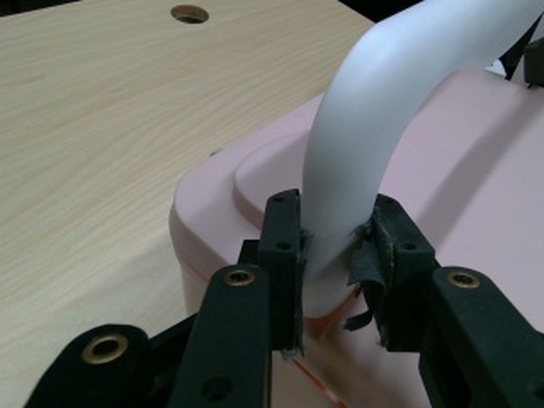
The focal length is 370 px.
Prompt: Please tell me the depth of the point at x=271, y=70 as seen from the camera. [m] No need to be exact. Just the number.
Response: 0.45

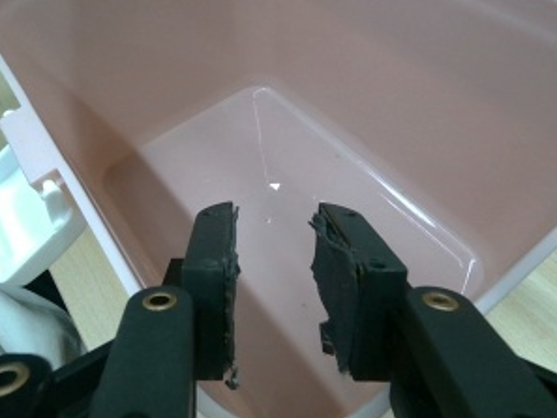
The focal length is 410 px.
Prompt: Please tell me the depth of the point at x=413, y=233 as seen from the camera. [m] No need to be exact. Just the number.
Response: 0.24

